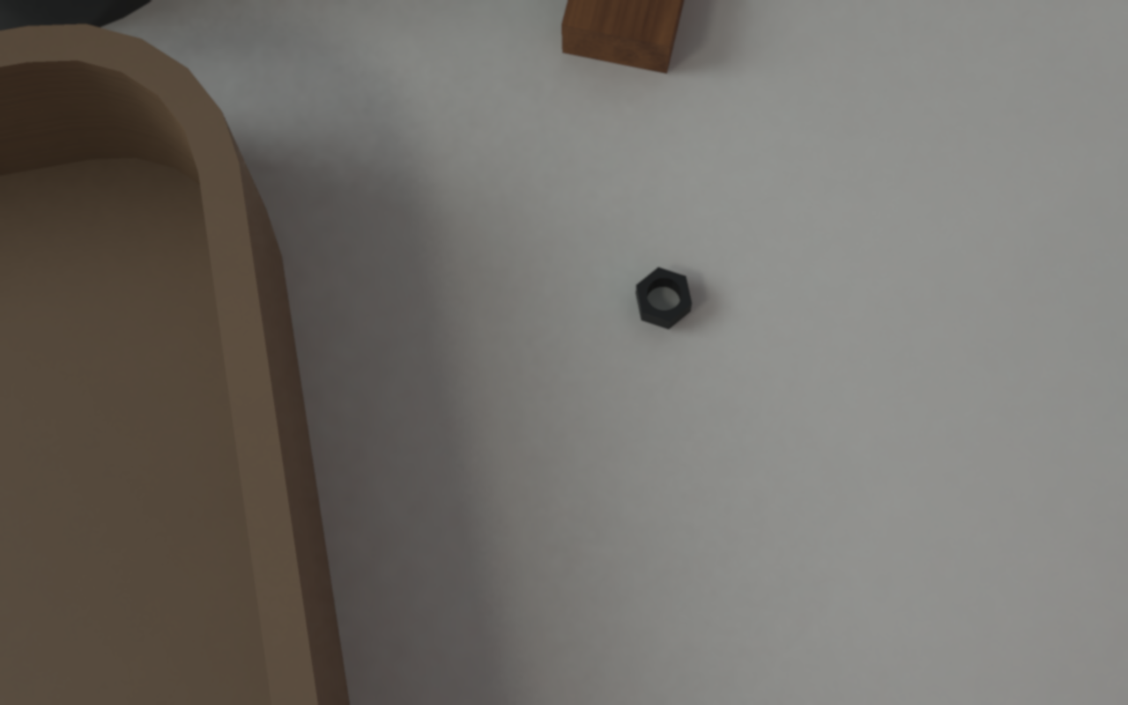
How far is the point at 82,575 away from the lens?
12.32 inches

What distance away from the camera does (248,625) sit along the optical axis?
0.310 meters

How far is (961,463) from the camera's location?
1.051ft

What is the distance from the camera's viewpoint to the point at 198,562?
1.029 feet

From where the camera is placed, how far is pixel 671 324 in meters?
0.327

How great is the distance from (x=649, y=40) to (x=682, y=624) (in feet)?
0.365

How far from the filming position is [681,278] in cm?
32.7

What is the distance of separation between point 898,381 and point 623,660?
73 millimetres

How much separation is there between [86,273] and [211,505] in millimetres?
52

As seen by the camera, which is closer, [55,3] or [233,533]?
[233,533]

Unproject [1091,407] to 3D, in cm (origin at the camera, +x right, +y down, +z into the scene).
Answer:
(9.8, 1.0, 32.3)

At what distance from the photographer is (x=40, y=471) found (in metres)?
0.319

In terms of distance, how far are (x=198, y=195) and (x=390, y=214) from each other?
3.7 centimetres

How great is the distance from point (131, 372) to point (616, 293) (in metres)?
0.092

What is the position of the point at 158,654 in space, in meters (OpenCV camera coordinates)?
(-0.072, 0.054, 0.308)

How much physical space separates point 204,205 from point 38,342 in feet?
0.188

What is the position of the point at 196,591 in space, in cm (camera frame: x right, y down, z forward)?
(-6.6, 4.3, 31.2)

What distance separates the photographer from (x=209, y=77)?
34.7 centimetres

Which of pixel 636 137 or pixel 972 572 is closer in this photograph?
pixel 972 572

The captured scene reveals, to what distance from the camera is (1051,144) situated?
340 millimetres
